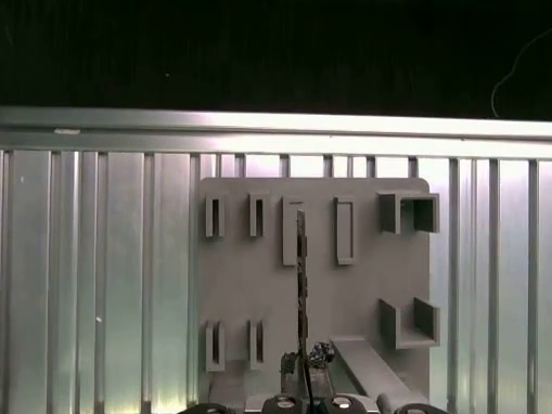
<question>Compute the depth of the surface at (407, 118) in camera coordinates. I need it in m. A rough figure will do.</question>
<answer>0.39 meters</answer>
<question>what depth is the surface at (97, 313) at
I need it in m. A rough figure will do.</question>
<answer>0.37 meters</answer>
<question>Distance of the surface at (440, 56) from the lens (m)? A rough figure will do.</question>
<answer>1.22 meters</answer>
